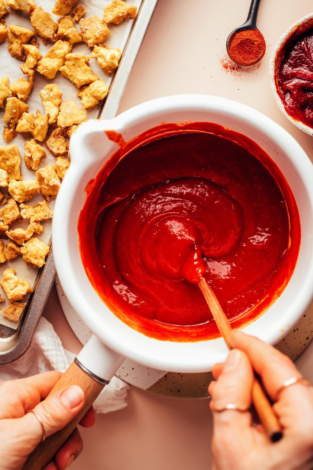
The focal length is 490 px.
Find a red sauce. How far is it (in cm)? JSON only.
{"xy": [188, 230], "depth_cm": 36.7}
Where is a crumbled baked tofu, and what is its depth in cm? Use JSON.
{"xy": [51, 101], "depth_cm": 40.4}
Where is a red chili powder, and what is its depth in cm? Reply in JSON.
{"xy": [247, 47], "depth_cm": 40.1}
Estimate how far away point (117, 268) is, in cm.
37.7
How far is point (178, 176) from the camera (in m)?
0.37
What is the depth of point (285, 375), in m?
0.26
